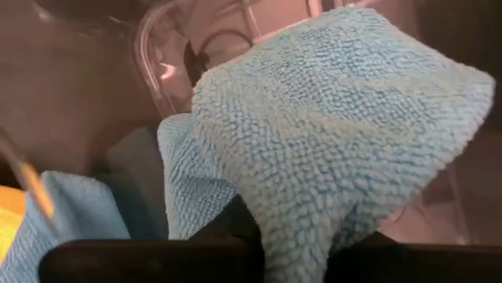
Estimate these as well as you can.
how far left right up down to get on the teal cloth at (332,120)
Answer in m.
right: 0.013 m, then up: 0.036 m
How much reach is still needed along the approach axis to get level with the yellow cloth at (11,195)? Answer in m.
0.053 m
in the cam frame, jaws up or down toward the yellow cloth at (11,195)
down
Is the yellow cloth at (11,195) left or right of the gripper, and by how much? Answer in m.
left: 0.176 m
